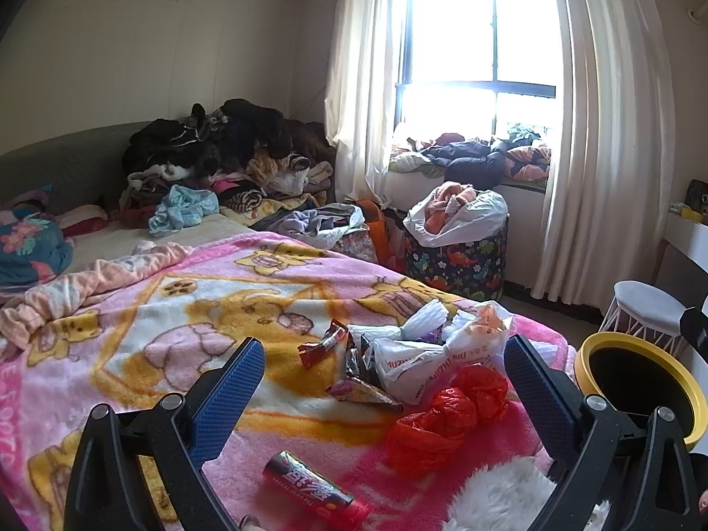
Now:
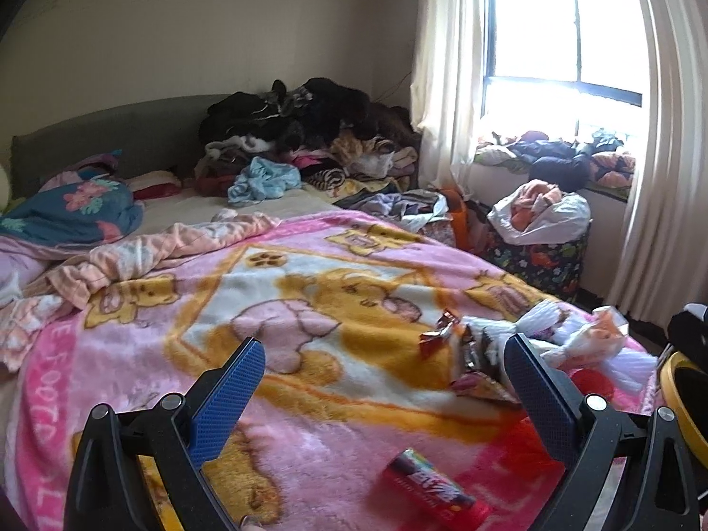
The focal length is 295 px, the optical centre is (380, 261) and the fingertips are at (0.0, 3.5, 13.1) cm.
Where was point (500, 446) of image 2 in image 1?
[383, 447]
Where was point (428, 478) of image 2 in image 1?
[301, 478]
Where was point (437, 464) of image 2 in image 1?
[318, 465]
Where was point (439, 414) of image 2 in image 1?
[321, 419]
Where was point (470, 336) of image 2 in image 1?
[351, 343]
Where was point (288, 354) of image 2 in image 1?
[190, 374]
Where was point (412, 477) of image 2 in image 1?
[286, 476]
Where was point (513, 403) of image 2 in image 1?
[393, 405]
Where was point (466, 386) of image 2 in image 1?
[342, 392]
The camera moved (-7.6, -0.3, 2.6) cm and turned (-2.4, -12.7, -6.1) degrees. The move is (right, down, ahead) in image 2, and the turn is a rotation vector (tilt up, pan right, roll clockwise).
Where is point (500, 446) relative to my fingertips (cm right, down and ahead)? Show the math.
In image 1: (383, 447)
Lens distortion: too large to triangulate
Depth ~ 22.2 cm
Right of the camera ~ 11.4 cm
Down from the camera ~ 17.5 cm
Offset = (right, down, depth) - fingertips = (11.4, 17.5, 22.2) - (0.0, 3.5, 13.1) = (11.4, 14.0, 9.1) cm
Is that point where the fingertips would close? no
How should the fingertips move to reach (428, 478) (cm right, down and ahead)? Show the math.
In image 1: (301, 478)
Lens distortion: too large to triangulate
Depth ~ 17.6 cm
Right of the camera ~ 3.6 cm
Down from the camera ~ 16.4 cm
Offset = (right, down, depth) - fingertips = (3.6, 16.4, 17.6) - (0.0, 3.5, 13.1) = (3.6, 12.9, 4.5) cm
Is that point where the fingertips would close? no
